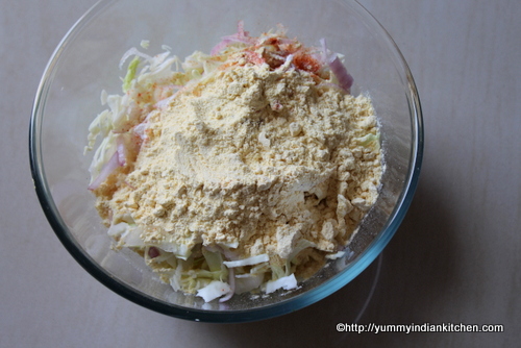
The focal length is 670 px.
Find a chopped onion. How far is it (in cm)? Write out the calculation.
Location: (337, 68)
Opposite edges: (320, 40), (350, 92)
Size in the image = sqrt((350 - 320)^2 + (92 - 40)^2) = 60 px
Actual size: about 3.2 cm
Depth = focal length * actual size / size in the image = 670 * 3.2 / 60 = 35.7 cm
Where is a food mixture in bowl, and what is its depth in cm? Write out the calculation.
Location: (237, 164)
Opposite edges: (89, 187), (378, 141)
Size in the image = sqrt((378 - 89)^2 + (187 - 141)^2) = 293 px
Actual size: about 14.3 cm
Depth = focal length * actual size / size in the image = 670 * 14.3 / 293 = 32.7 cm
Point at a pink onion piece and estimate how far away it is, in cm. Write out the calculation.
Location: (106, 171)
Opposite edges: (91, 190), (119, 154)
Size in the image = sqrt((119 - 91)^2 + (190 - 154)^2) = 46 px
Actual size: about 2.3 cm
Depth = focal length * actual size / size in the image = 670 * 2.3 / 46 = 33.5 cm
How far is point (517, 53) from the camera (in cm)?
38.9
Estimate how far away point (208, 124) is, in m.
0.32
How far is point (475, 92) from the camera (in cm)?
38.7
